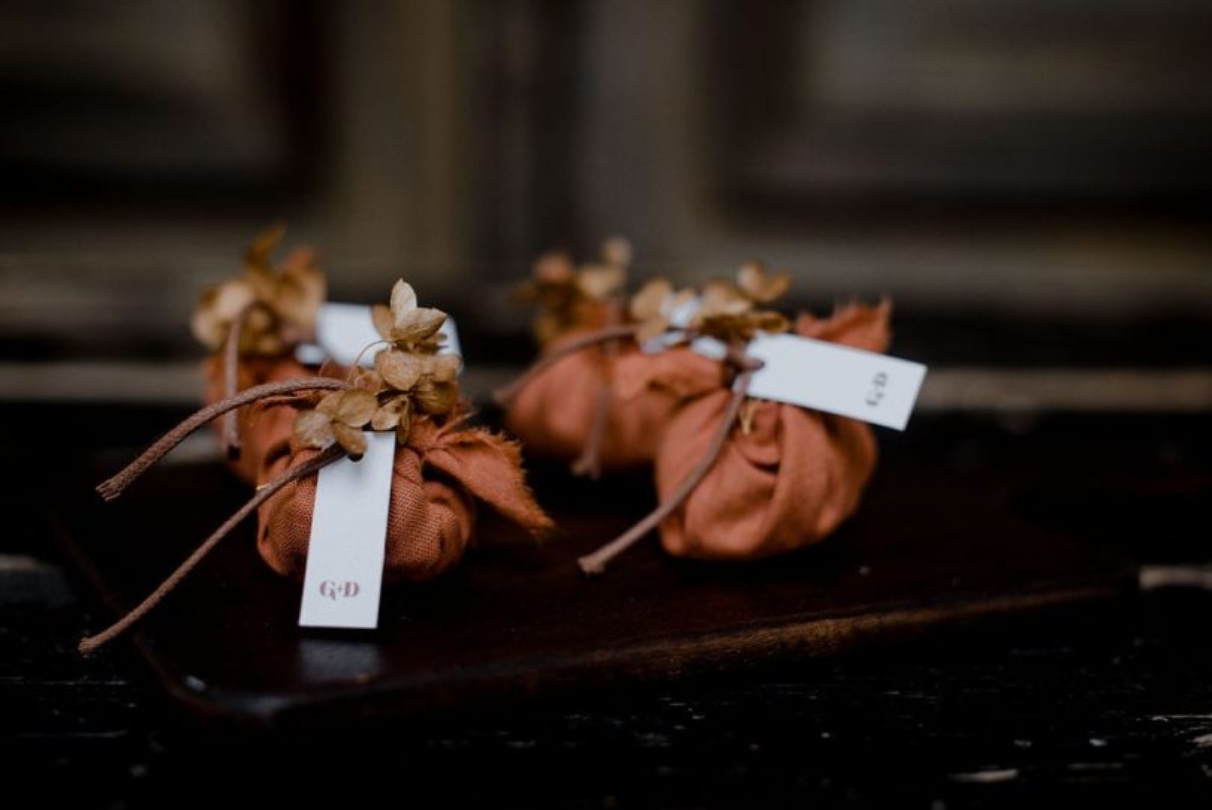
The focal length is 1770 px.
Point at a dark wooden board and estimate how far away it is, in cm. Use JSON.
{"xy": [566, 614], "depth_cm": 44.5}
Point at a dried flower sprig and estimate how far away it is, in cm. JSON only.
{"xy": [389, 381], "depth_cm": 42.9}
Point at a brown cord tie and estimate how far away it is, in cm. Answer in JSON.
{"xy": [238, 515], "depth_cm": 42.6}
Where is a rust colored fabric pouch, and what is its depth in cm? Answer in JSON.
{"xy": [415, 496], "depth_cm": 43.6}
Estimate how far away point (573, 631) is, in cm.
43.4
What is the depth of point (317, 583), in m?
0.425
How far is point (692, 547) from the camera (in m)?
0.479
